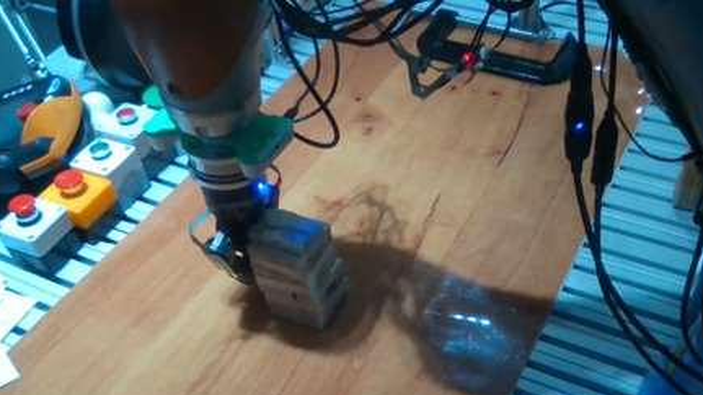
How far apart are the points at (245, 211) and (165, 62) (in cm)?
21.2
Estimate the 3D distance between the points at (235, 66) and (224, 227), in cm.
22.5
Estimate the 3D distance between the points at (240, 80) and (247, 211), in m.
0.175
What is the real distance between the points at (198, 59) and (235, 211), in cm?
21.2
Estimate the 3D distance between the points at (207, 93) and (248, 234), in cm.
21.9
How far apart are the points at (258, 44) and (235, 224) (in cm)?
23.1
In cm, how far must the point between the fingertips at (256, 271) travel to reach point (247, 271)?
3.6
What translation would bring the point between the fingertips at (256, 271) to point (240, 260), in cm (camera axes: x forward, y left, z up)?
-5.7, 0.8, 1.3
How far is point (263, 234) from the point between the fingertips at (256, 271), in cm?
6.3
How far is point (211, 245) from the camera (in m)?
0.886
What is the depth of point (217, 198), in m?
0.855
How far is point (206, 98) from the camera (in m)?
0.735
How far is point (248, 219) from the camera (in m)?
0.915
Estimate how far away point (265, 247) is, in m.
0.977
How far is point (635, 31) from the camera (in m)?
0.524
